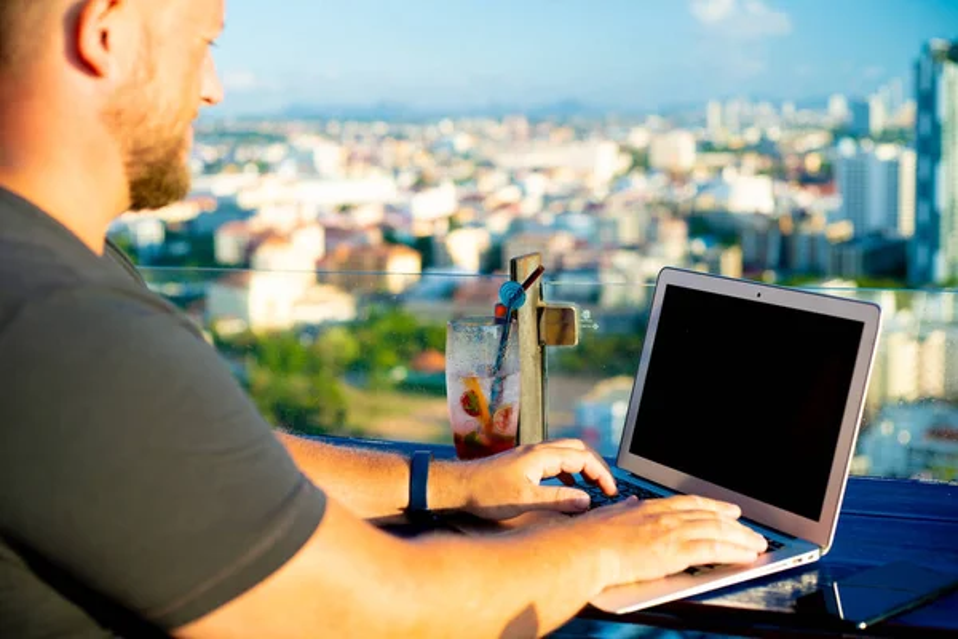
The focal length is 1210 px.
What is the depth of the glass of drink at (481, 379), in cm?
160.5
